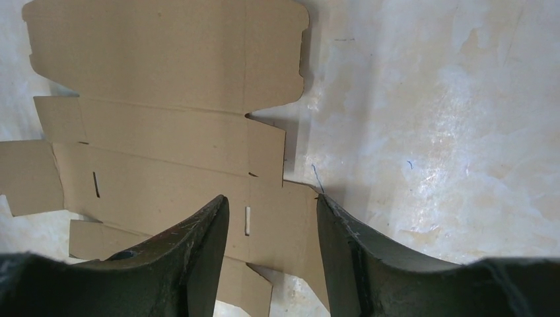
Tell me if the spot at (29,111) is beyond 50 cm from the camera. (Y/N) N.
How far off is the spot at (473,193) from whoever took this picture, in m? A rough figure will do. 0.19 m.
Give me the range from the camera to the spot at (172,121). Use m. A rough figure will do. 0.24 m.
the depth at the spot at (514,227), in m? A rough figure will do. 0.19 m.
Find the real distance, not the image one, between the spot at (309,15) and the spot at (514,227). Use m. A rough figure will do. 0.19 m.
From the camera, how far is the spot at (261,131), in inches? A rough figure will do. 9 in.
